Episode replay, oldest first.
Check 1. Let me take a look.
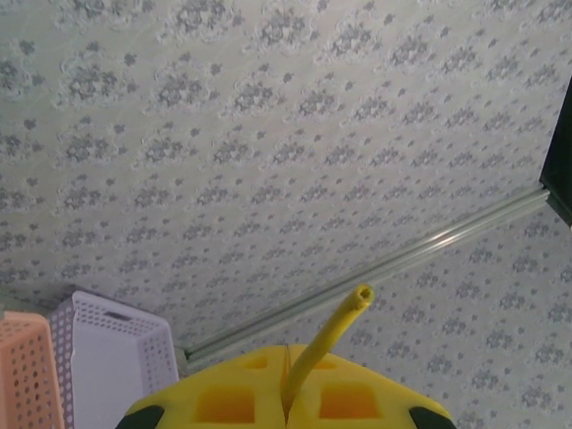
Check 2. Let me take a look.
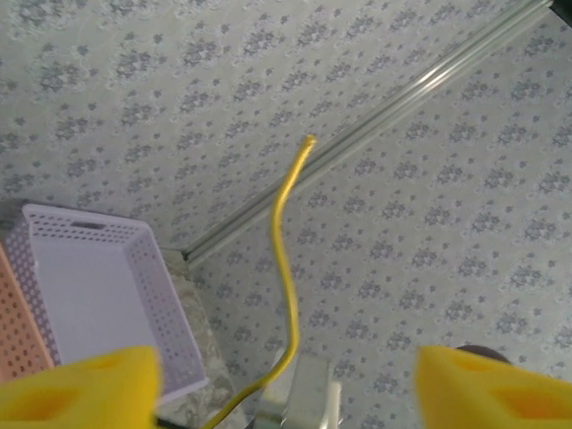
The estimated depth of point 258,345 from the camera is 90.2 cm.
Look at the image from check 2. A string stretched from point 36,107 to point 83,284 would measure 32.2 cm.
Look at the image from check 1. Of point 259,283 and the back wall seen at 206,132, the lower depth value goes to the back wall seen at 206,132.
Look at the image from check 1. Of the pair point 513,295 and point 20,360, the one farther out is point 513,295.
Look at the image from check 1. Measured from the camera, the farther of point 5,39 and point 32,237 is point 32,237.
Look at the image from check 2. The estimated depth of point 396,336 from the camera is 76.8 cm.
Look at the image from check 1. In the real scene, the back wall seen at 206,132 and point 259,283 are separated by 44.5 cm, point to point.
